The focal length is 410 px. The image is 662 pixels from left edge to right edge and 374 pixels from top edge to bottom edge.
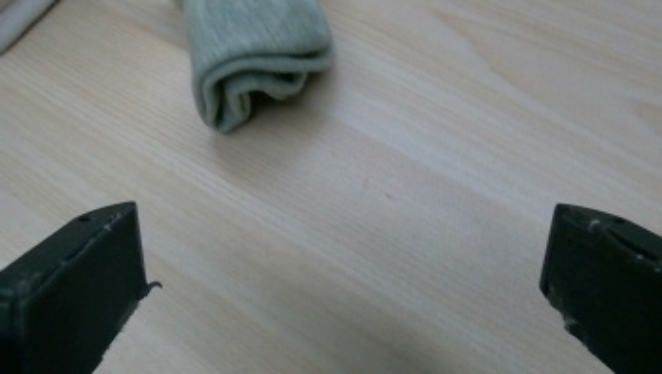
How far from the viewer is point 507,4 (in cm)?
18.4

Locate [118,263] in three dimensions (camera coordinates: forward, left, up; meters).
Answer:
(0.074, 0.040, -0.014)

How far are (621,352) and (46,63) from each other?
0.22m

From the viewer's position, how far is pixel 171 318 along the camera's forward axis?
136 millimetres

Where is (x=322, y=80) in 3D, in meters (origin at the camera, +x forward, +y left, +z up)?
(0.170, 0.004, 0.044)

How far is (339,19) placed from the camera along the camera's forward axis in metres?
0.18

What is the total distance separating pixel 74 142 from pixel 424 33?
15.3 cm

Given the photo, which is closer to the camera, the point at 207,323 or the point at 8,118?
the point at 207,323

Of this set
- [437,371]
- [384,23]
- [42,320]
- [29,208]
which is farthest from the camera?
[384,23]

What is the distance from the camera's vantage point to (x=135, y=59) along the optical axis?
6.92 inches

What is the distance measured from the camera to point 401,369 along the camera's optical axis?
0.428 feet

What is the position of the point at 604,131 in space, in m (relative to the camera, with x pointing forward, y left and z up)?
(0.160, -0.102, 0.021)

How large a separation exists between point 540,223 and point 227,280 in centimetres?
11.0

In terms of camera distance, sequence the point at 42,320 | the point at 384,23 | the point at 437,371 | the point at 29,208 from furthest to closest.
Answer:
1. the point at 384,23
2. the point at 29,208
3. the point at 437,371
4. the point at 42,320

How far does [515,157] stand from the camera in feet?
0.51

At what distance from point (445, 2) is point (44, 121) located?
0.18 meters

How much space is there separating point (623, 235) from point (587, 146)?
100 mm

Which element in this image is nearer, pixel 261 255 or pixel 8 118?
pixel 261 255

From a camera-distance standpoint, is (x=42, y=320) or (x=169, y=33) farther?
(x=169, y=33)

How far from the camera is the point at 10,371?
2.09 inches

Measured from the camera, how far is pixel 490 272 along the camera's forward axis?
14.1 centimetres

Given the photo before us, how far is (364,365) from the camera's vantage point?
0.429 ft

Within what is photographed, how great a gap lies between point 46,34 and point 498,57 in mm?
201
